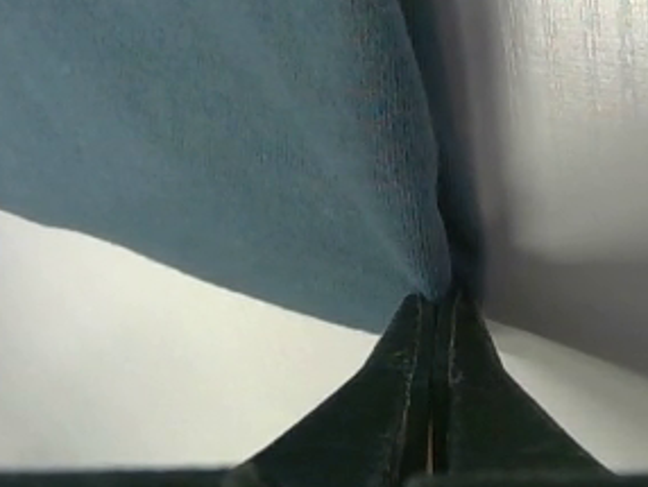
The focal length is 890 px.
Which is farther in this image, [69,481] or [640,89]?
[640,89]

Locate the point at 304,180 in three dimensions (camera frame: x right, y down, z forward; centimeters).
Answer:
(-0.3, -1.0, 14.7)

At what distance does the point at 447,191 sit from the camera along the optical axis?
14.2 centimetres

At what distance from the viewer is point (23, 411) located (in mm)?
385

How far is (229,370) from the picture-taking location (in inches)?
9.13

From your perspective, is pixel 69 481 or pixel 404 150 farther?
pixel 404 150

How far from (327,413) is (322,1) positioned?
56 millimetres

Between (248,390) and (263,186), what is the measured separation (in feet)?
0.29

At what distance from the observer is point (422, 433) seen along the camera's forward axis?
0.299ft

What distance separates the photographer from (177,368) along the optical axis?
254mm

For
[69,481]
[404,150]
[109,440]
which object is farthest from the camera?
[109,440]

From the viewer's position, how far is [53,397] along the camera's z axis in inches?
13.66

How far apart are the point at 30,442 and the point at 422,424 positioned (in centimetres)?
34.5

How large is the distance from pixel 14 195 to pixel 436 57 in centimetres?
13.6

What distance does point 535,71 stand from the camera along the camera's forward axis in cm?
11.6

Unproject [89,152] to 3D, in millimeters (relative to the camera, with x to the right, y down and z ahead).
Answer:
(-47, -19, 191)

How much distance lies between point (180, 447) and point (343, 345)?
11.7cm

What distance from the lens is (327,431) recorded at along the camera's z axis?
92mm

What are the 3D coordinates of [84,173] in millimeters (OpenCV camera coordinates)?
(-49, -15, 198)

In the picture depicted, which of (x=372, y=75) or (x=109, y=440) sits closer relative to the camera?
(x=372, y=75)

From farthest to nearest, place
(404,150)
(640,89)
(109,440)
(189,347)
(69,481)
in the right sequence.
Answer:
(109,440) → (189,347) → (404,150) → (640,89) → (69,481)

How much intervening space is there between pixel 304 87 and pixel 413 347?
0.141 feet

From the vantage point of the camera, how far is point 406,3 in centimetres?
12.5
